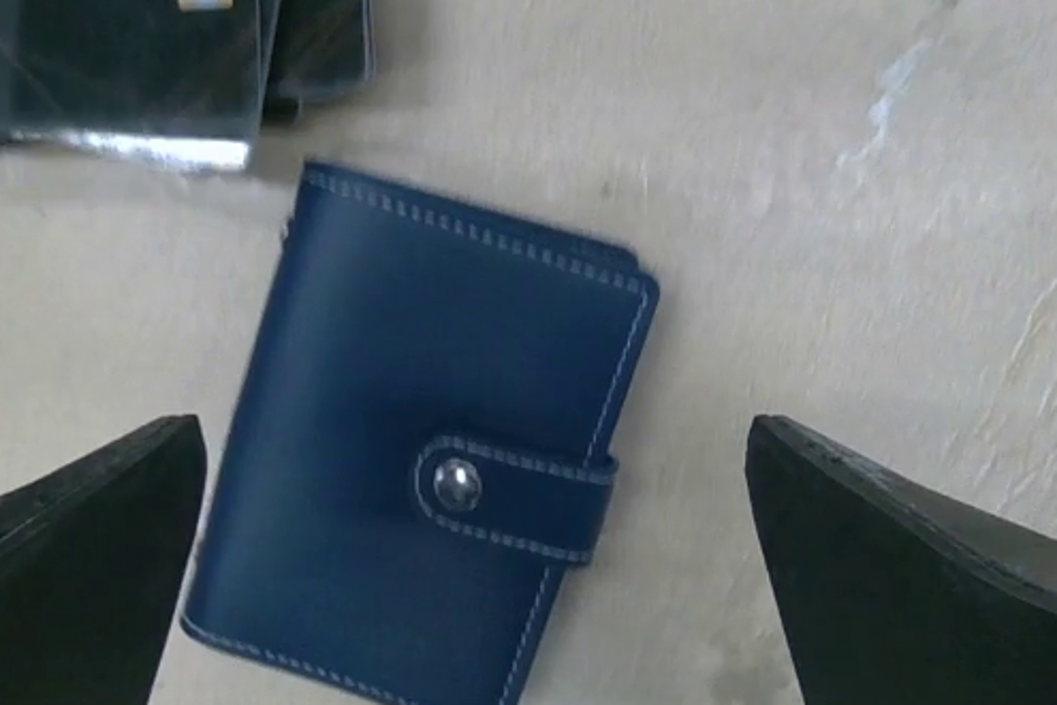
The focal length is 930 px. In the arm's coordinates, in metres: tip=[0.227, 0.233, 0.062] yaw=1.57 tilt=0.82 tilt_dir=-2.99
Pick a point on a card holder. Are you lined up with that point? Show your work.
Card holder: pixel (413, 400)
Where the gripper would land if it went straight down: (505, 412)
Offset right in the image: about -0.019 m
Offset up in the image: about 0.002 m
Image right, in the arm's axes = (cos(yaw), sin(yaw)) = (cos(1.57), sin(1.57)) = (0.001, 1.000)
Image up, in the arm's axes = (-sin(yaw), cos(yaw)) = (-1.000, 0.001)
Move = offset right * image right + offset up * image up = -0.019 * (0.001, 1.000) + 0.002 * (-1.000, 0.001) = (-0.002, -0.019) m
Target = tip + move = (0.227, 0.233) + (-0.002, -0.019) = (0.225, 0.214) m
Distance to move = sqrt((-0.002)^2 + (-0.019)^2) = 0.019 m
Lined up (within 0.02 m)? 0.019 < 0.02, so yes
